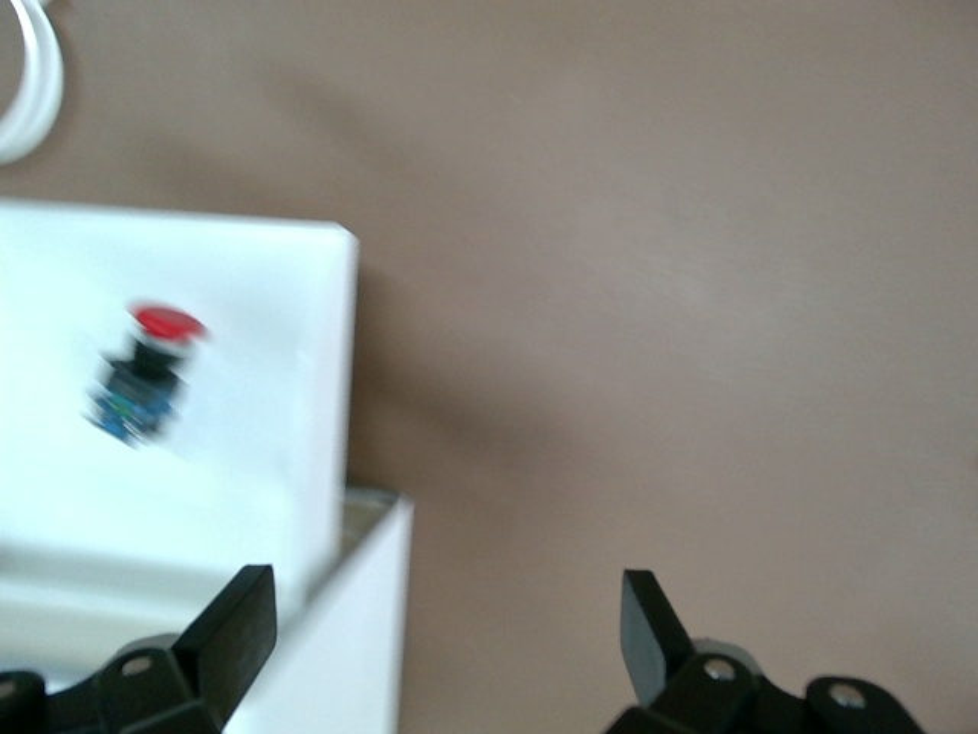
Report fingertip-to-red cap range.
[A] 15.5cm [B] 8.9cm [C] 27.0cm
C
